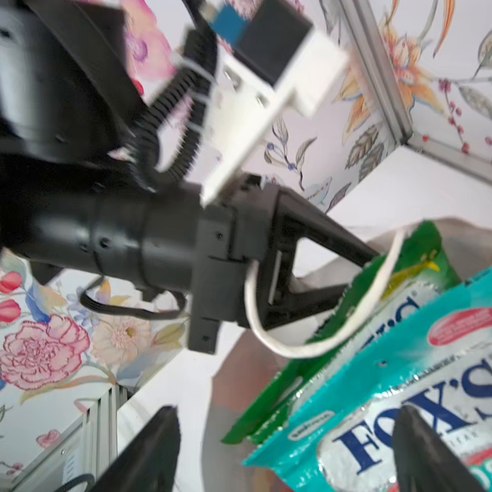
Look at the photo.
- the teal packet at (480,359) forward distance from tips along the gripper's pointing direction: 3.3 cm
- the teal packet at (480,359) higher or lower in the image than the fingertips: Higher
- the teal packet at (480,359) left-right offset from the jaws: Right by 7.8 cm
